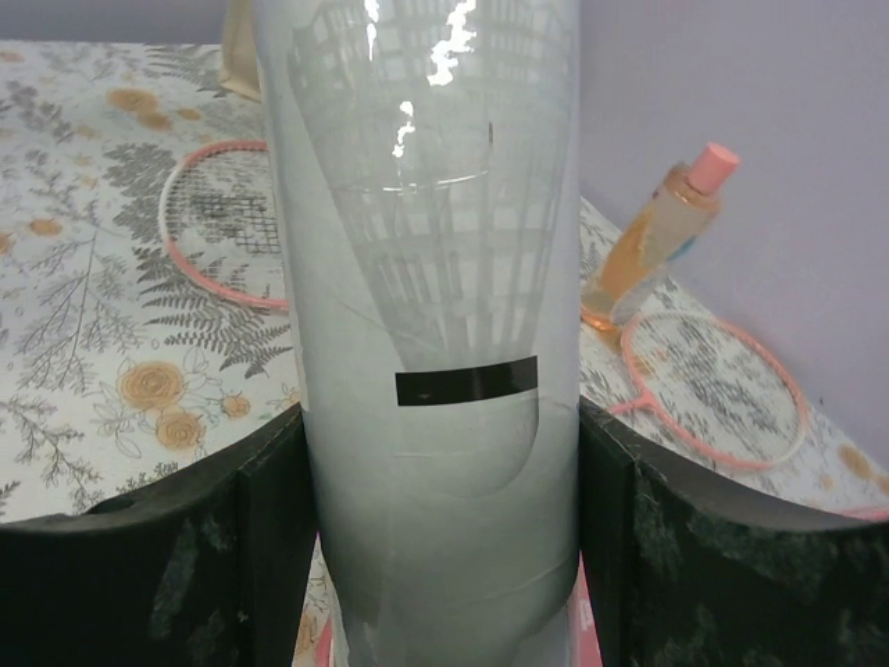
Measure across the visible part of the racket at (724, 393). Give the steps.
Real size ≈ 22.6 cm
Edges: (621, 345), (806, 432)
Size in the image = √((806 − 621)² + (432 − 345)²) = 204 px
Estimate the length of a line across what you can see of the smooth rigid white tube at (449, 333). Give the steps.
Real size ≈ 5.4 cm
Edges: (293, 333), (577, 333)
Size in the image = 577 − 293 = 284 px
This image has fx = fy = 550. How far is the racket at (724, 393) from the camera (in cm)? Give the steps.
Distance = focal length × real size ÷ size in the image = 550 × 22.6 ÷ 204 = 60.9 cm
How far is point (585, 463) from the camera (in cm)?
12.2
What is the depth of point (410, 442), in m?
0.094
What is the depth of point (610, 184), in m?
0.729
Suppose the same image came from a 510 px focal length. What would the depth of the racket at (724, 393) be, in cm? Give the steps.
Distance = focal length × real size ÷ size in the image = 510 × 22.6 ÷ 204 = 56.5 cm
